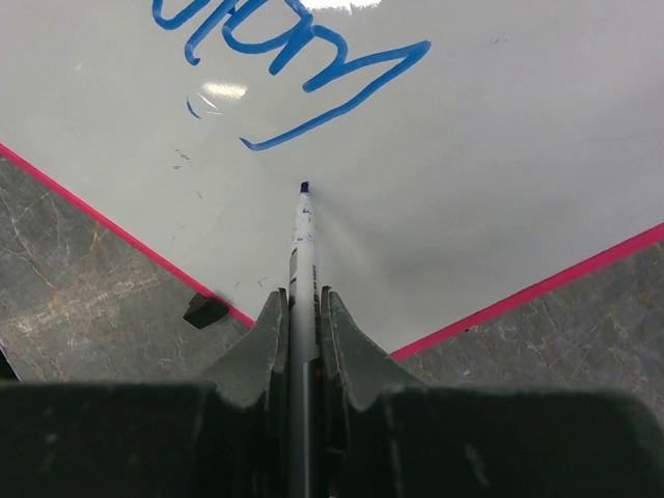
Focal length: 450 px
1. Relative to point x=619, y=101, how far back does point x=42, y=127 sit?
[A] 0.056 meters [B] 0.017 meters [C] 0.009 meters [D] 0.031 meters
A
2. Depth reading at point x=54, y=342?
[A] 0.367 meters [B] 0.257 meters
B
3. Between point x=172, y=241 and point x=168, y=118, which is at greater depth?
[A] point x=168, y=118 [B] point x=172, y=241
B
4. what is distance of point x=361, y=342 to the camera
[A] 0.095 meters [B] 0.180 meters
A
